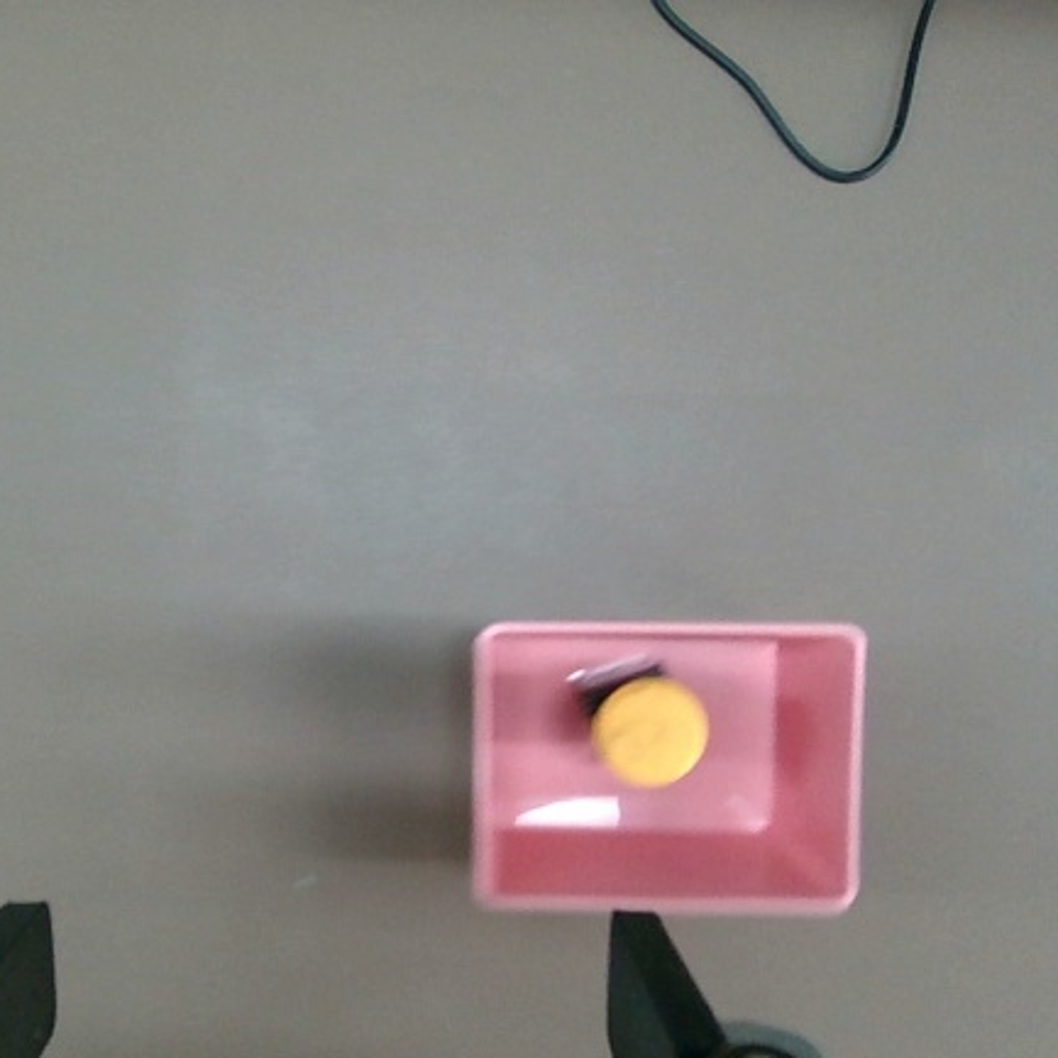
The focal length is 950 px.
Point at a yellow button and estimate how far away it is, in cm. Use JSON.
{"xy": [648, 726], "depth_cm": 34.4}
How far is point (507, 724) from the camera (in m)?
0.426
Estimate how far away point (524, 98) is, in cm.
41.2
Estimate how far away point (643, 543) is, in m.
0.421
